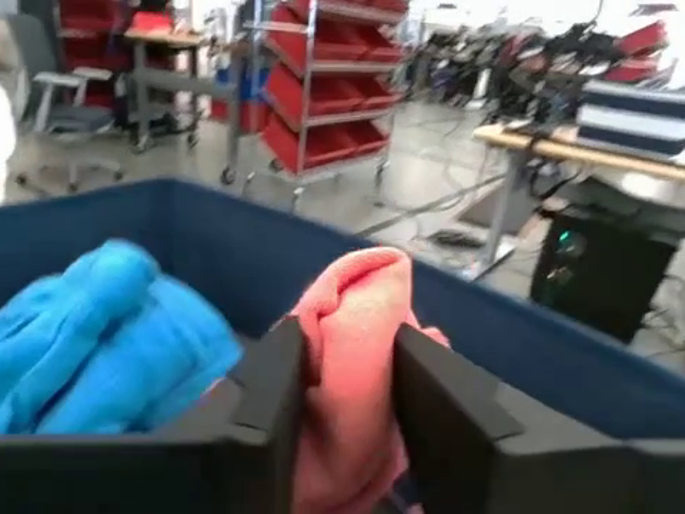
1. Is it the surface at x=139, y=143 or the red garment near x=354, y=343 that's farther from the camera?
The surface at x=139, y=143
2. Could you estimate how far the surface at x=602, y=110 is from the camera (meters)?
1.86 m
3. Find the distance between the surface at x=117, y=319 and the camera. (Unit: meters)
0.20 m
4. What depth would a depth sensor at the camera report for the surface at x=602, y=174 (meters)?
2.15 m
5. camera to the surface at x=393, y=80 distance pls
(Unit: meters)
3.70 m
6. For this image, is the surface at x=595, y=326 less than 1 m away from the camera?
No
